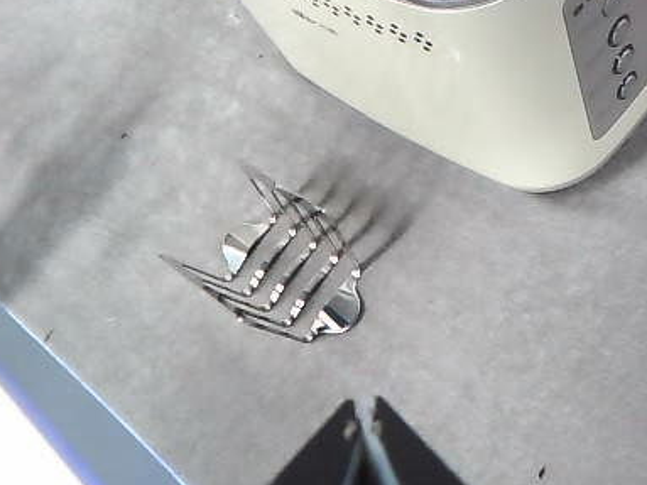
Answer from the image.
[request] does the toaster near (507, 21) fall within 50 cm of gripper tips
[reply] Yes.
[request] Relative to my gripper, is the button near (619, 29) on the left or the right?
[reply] Right.
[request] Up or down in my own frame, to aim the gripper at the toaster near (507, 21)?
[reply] Up.
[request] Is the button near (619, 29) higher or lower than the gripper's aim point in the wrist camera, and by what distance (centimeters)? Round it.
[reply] 5 cm up.
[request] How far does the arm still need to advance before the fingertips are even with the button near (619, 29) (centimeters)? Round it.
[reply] 23 cm.
